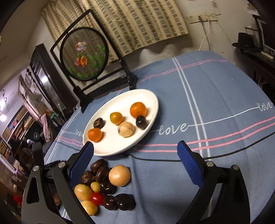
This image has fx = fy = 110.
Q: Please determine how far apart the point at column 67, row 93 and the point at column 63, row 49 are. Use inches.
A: approx 50.1 inches
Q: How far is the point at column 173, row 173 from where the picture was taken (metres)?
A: Somewhere near 0.145 metres.
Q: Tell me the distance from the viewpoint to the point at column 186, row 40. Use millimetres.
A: 757 millimetres.
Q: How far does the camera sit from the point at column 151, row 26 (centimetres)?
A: 70.7 centimetres.
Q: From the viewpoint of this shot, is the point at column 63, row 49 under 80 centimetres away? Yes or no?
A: Yes
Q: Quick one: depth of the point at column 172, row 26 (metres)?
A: I'd say 0.631 metres.
